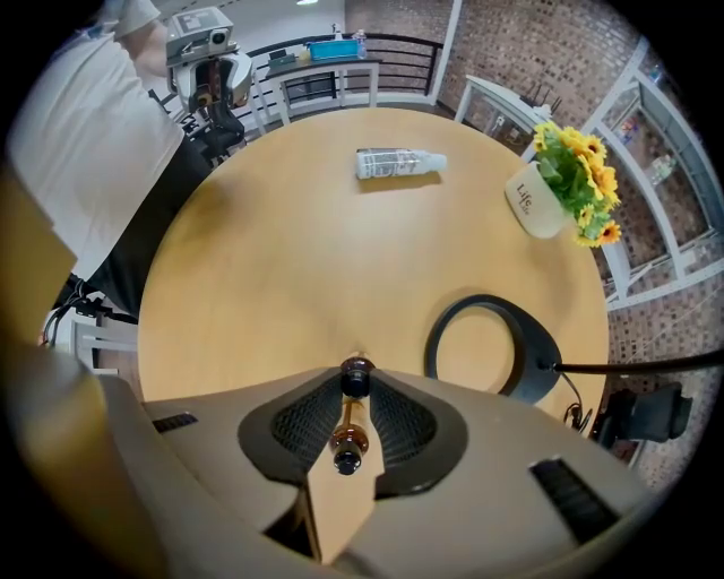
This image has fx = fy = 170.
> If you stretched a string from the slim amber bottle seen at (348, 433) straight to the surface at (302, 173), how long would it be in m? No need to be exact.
about 0.35m
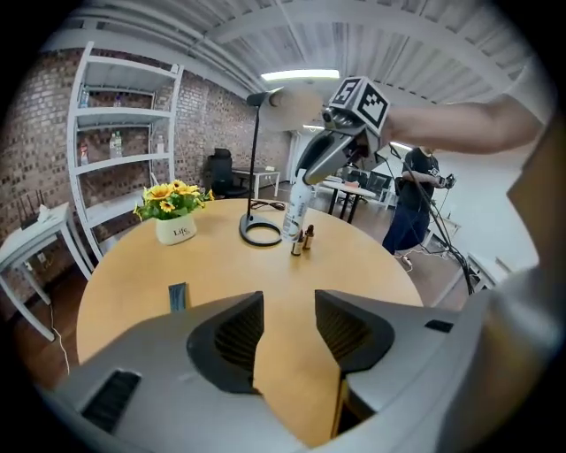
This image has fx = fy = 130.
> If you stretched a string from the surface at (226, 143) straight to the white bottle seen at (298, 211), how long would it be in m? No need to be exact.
about 3.07m
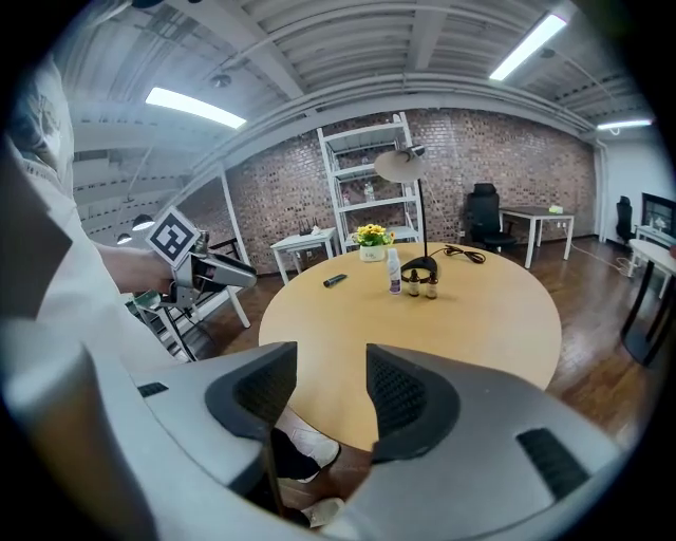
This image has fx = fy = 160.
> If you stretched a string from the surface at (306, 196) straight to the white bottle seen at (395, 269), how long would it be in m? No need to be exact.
about 2.50m
